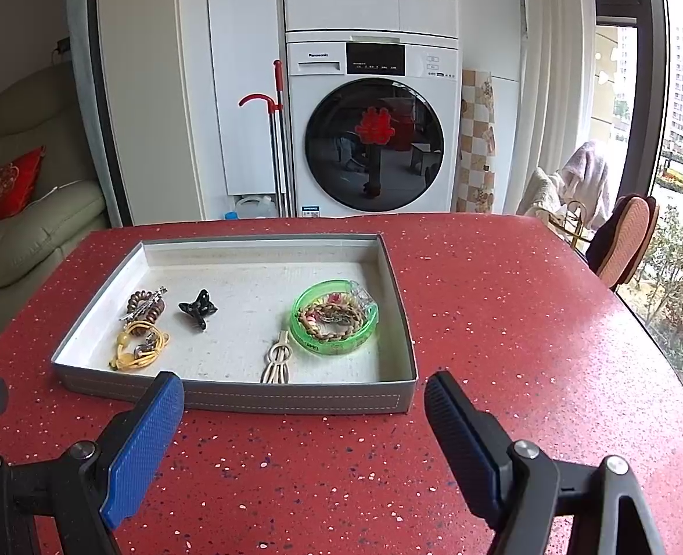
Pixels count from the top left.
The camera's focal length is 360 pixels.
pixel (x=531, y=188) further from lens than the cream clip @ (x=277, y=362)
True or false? true
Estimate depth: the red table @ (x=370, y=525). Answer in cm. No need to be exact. around 17 cm
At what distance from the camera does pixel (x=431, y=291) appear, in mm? around 370 mm
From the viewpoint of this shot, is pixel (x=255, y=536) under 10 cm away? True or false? false
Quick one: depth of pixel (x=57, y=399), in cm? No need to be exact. around 23 cm
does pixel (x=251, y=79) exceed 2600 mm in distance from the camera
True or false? false
